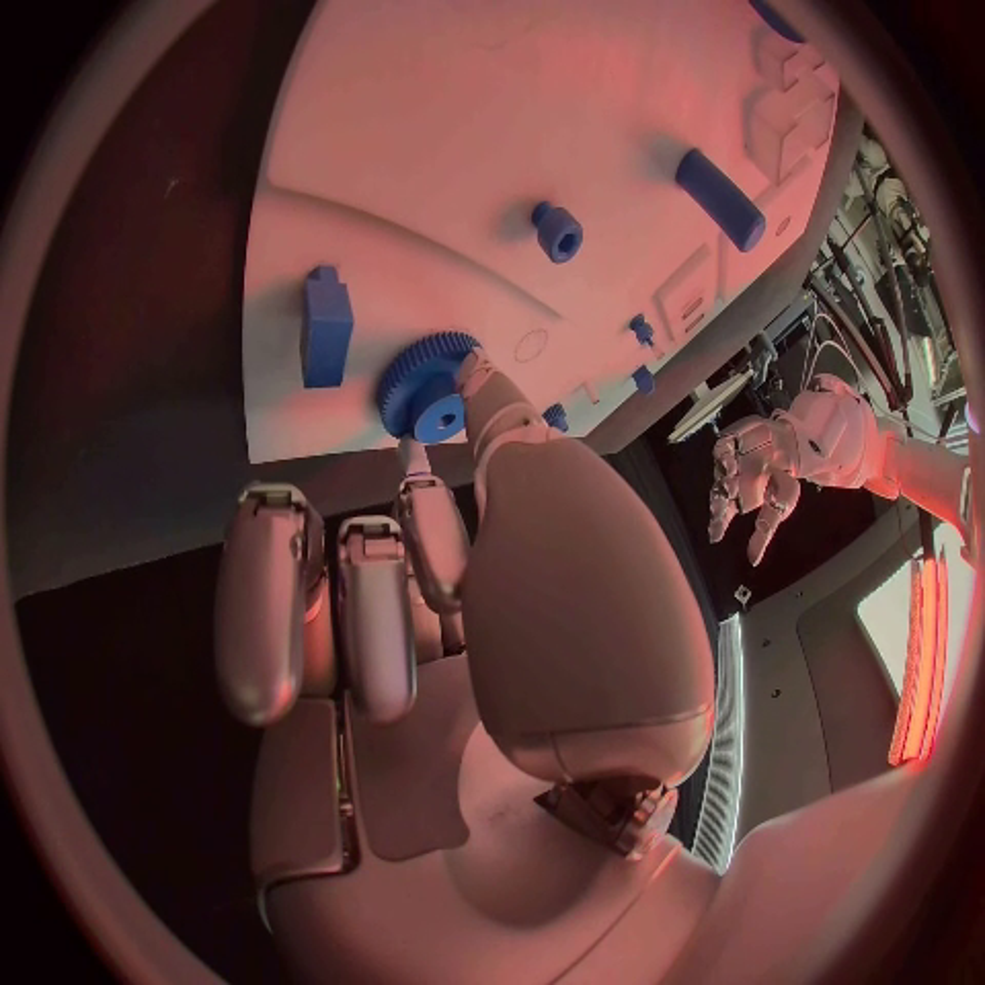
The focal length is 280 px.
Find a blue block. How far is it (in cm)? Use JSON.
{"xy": [327, 327], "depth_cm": 6.0}
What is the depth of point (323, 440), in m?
0.13
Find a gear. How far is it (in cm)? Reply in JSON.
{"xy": [425, 388], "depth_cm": 12.0}
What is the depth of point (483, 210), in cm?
6.5
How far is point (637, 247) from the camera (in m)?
0.11
